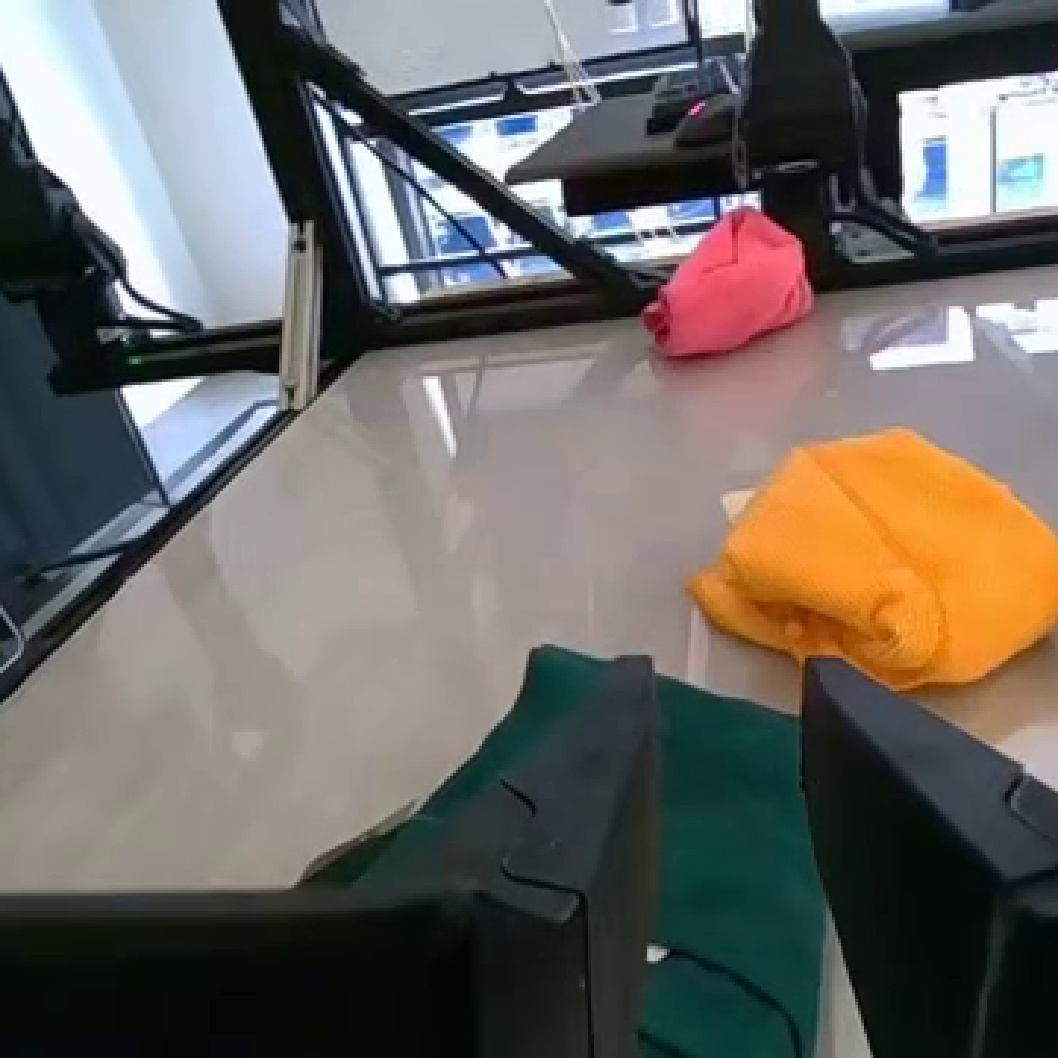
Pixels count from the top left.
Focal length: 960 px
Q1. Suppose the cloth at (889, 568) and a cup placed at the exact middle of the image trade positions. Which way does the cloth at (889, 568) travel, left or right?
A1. left

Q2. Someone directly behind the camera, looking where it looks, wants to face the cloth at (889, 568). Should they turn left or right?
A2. right

